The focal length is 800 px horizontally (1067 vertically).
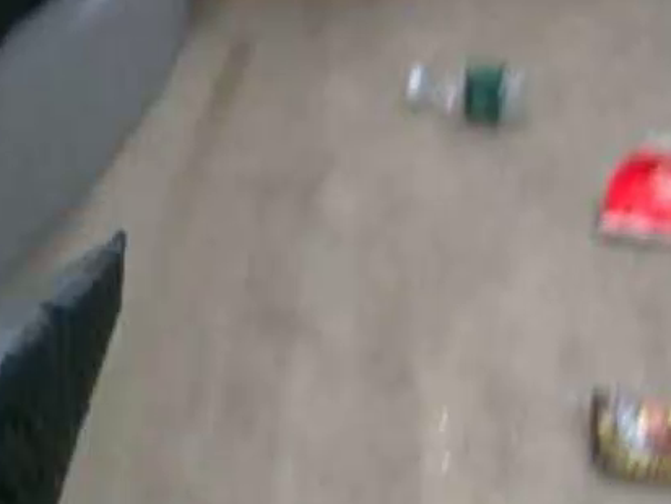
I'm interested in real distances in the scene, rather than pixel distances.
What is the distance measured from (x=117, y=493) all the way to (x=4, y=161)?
0.369 m

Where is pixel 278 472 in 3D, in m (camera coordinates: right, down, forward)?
(-0.052, 0.154, 0.738)

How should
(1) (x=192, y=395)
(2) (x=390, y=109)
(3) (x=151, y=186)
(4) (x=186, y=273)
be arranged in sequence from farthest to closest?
(2) (x=390, y=109) → (3) (x=151, y=186) → (4) (x=186, y=273) → (1) (x=192, y=395)

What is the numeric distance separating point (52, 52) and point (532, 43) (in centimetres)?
80.1

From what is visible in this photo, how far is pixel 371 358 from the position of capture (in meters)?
0.840

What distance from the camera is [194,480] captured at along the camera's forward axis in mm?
736

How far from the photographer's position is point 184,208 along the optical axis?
3.480 ft

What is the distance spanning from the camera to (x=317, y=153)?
1.151 meters

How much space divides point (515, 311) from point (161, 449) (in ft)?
1.309

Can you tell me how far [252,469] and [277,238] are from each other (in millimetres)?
308

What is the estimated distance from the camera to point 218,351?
860 mm

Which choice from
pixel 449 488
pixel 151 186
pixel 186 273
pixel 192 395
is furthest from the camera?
pixel 151 186

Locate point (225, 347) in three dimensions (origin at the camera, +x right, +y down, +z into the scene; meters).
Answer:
(-0.118, 0.078, 0.863)

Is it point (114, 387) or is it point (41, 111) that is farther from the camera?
point (41, 111)

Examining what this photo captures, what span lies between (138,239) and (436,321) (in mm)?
392

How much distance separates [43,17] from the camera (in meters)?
1.014

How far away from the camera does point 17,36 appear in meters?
0.970

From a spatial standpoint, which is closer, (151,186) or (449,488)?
(449,488)

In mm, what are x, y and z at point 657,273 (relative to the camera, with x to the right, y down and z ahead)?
(380, 20, 923)

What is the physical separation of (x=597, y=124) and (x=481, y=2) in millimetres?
424

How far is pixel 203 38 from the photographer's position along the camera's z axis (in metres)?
1.447

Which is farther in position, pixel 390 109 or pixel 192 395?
pixel 390 109

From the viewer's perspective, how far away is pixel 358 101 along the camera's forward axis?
1.254m
